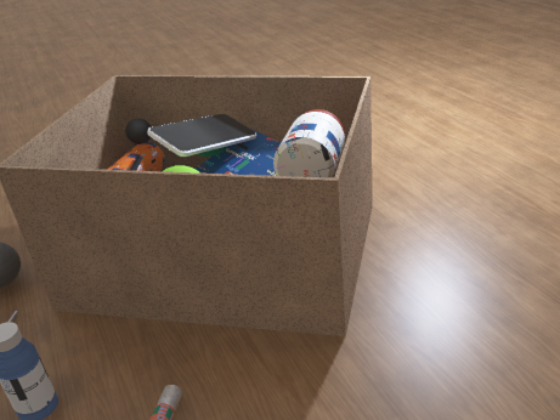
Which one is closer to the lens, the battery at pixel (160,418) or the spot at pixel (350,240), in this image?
The battery at pixel (160,418)

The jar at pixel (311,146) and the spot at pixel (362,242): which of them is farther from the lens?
The spot at pixel (362,242)

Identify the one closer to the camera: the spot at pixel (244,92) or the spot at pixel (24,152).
The spot at pixel (24,152)

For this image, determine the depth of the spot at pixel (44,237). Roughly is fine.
752mm

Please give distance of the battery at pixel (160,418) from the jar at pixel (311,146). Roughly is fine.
341mm

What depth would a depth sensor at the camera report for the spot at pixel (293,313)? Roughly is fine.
725mm

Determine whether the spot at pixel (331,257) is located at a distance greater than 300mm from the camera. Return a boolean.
True

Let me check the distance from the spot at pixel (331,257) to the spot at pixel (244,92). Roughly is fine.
353mm

